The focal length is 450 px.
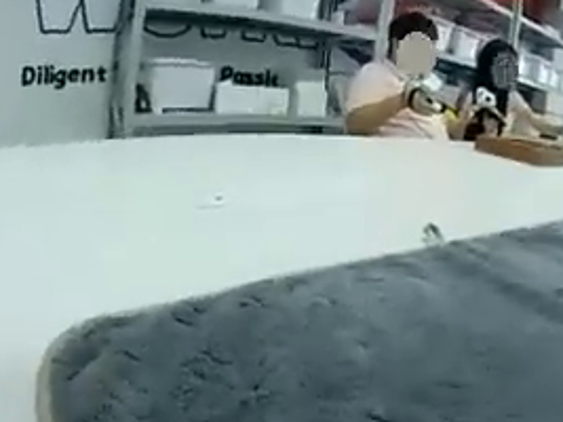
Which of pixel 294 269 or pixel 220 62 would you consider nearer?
pixel 294 269

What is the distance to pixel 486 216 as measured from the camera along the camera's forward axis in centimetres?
55.0

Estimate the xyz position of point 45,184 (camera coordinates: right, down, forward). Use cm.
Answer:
(-34.7, -4.2, 57.8)

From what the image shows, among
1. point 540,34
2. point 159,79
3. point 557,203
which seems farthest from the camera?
point 540,34

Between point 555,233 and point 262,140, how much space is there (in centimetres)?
74.4

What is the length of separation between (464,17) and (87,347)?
4.306 m

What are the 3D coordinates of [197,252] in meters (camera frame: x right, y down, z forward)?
(-0.072, 0.033, 0.372)

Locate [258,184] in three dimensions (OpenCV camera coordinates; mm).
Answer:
(-33, -36, 620)

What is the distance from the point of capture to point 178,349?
226 millimetres

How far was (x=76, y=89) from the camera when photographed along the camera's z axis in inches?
93.52

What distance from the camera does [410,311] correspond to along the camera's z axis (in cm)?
27.8

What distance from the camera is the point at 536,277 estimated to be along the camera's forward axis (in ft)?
1.098

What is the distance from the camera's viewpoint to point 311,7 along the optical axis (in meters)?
2.368

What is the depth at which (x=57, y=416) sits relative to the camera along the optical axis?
16.9 centimetres

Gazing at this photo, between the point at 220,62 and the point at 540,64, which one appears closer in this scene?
the point at 220,62

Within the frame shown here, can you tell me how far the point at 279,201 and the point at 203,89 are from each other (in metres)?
2.037

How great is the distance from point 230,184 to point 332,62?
111.01 inches

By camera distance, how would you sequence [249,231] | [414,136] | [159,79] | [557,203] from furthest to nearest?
[159,79] → [414,136] → [557,203] → [249,231]

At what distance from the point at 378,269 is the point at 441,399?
16.4 centimetres

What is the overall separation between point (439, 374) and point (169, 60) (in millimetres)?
2348

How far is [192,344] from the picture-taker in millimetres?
232

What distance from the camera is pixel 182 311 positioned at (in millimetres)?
266

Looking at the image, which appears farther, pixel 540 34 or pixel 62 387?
pixel 540 34
